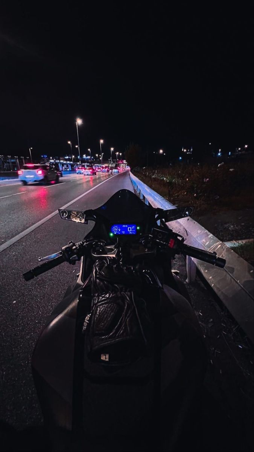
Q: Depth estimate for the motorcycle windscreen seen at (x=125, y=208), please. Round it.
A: 1.3 metres.
